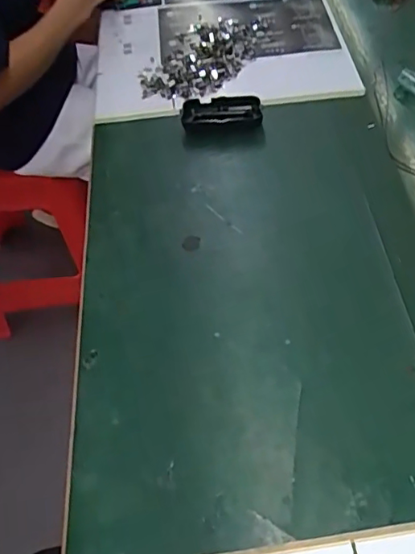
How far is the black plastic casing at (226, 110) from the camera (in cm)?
74.7
